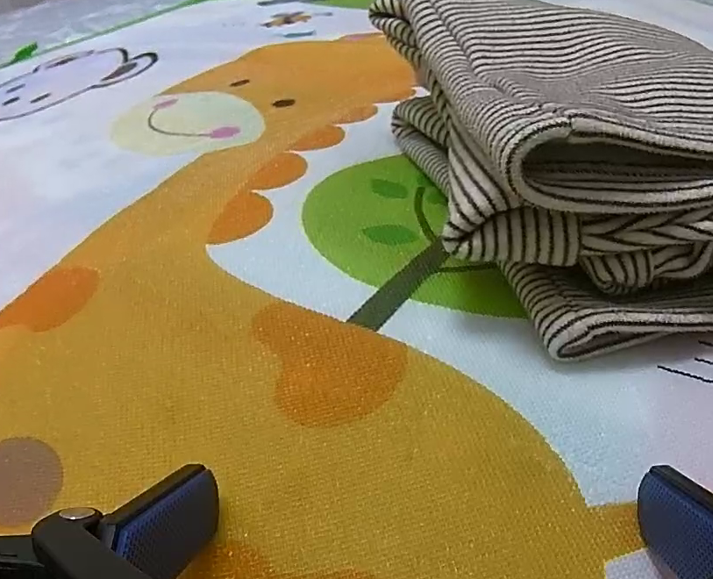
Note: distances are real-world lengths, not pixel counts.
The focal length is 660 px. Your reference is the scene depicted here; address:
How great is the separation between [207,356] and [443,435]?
75 millimetres

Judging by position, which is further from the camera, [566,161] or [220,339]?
[220,339]

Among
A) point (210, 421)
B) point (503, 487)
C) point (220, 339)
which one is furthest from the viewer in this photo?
point (220, 339)

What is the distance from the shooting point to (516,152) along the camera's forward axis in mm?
154

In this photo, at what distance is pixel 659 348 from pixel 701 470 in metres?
0.049

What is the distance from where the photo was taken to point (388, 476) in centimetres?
15.6

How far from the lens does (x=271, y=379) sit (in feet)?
0.609

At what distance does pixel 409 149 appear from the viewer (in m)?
0.297

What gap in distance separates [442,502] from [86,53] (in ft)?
2.092

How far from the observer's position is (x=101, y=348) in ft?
0.658

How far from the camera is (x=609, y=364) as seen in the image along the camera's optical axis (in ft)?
0.605

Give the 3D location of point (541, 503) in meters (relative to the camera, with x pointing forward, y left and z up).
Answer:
(0.146, -0.043, -0.051)

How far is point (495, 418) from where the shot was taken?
0.557 ft

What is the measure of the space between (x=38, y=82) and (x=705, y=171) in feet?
1.906

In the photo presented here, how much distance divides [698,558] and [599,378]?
8.4cm

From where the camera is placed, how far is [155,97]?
44.2cm

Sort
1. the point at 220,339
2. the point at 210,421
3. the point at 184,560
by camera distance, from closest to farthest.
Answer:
the point at 184,560 < the point at 210,421 < the point at 220,339

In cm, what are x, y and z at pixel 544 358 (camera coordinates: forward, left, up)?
(18.7, -5.5, -2.0)

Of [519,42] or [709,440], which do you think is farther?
[519,42]

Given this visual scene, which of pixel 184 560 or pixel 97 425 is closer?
pixel 184 560

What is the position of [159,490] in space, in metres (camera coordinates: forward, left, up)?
(0.117, 0.038, -0.037)

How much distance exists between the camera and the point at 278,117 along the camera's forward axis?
377mm

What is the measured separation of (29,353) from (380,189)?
0.155 metres
